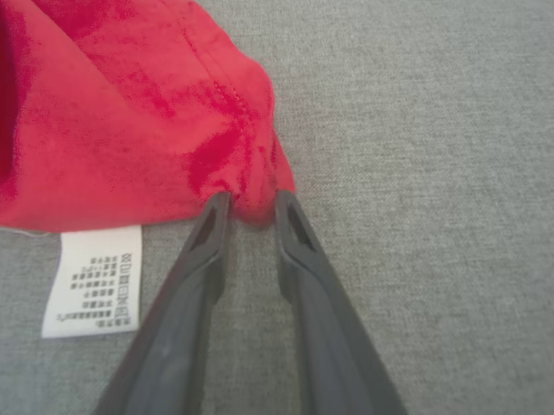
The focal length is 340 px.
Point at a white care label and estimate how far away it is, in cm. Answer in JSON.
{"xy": [93, 305], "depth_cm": 9.9}
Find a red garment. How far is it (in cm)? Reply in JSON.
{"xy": [102, 98], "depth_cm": 11.6}
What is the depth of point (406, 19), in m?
0.16
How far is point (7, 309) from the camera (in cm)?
9.9
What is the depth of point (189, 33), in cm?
15.4
